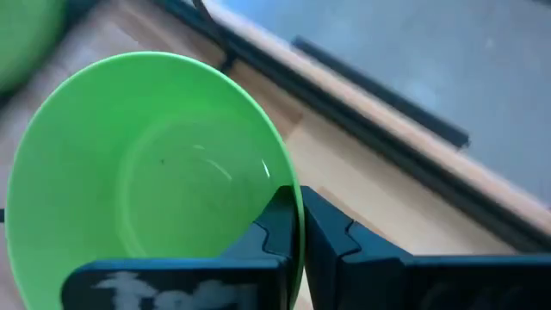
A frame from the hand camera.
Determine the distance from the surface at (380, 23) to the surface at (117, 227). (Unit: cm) roughly 131.2 cm
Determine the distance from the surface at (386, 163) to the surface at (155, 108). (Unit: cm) roughly 19.9 cm
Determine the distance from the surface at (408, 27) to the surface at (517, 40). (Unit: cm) roughly 39.7 cm
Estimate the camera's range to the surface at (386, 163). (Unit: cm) roughly 25.1 cm
